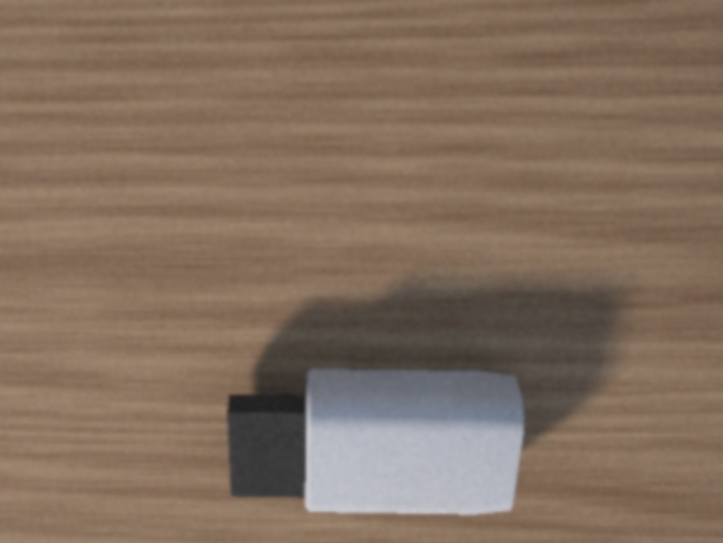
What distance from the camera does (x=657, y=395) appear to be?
0.184 m

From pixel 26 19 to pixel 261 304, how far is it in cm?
6.0

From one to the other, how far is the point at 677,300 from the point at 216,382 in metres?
0.081

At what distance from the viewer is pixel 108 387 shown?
17.9cm

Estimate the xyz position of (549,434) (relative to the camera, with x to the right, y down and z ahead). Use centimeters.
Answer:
(3.5, 3.0, 18.8)

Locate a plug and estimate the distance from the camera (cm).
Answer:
(381, 441), 16.9 cm

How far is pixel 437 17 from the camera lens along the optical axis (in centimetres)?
14.7

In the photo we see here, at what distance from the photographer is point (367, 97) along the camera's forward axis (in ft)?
0.502

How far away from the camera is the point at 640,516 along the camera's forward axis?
19.9cm

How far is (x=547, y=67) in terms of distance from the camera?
5.98 inches

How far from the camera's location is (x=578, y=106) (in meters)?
0.155

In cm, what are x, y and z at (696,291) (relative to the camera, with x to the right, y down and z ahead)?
(5.6, 0.3, 17.3)

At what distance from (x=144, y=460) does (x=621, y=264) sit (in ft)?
0.309

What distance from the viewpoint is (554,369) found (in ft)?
0.591
